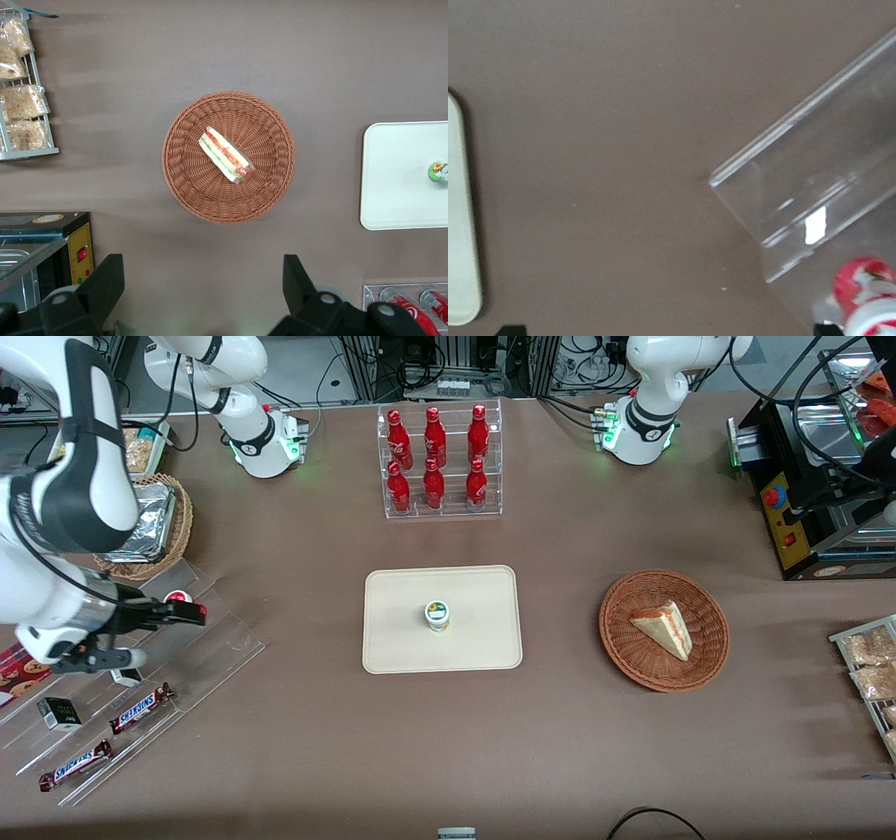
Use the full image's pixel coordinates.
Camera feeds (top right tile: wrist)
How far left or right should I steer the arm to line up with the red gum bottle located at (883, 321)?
Right 0.122 metres
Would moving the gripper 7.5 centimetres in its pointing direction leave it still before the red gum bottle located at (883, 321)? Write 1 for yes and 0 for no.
1
